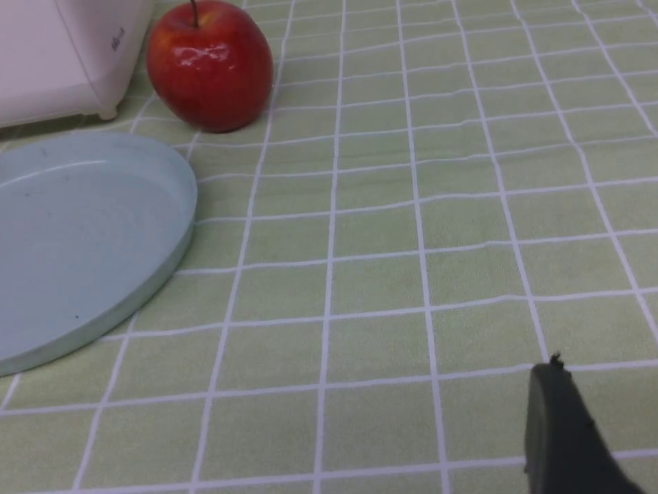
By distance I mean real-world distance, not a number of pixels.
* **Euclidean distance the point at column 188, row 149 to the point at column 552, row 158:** 23.1 cm
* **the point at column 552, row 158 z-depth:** 35.1 cm
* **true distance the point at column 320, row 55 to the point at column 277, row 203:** 18.3 cm
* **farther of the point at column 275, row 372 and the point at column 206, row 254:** The point at column 206, row 254
